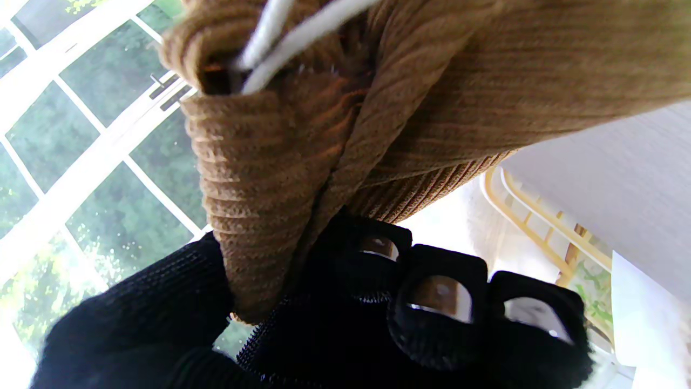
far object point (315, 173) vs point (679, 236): Point (679, 236).
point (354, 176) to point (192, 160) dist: 0.51 metres.
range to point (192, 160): 0.52 metres.
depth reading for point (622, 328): 0.41 metres.
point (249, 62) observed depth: 0.08 metres.
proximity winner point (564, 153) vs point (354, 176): Point (354, 176).
